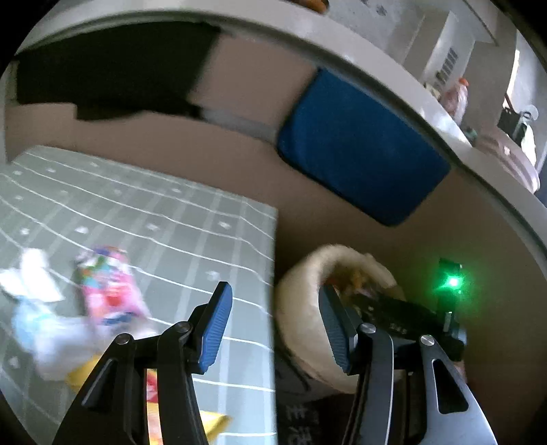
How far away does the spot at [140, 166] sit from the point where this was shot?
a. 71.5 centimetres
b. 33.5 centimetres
b
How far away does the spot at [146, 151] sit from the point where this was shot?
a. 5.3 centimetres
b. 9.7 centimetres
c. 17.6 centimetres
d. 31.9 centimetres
d
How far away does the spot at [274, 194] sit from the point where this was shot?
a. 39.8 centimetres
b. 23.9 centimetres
a
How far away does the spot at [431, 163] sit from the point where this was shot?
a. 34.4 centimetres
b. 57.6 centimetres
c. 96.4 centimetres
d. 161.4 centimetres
a
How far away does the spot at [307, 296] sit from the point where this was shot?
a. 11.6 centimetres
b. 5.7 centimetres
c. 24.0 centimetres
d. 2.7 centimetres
c
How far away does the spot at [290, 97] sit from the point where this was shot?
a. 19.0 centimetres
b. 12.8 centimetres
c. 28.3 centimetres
c
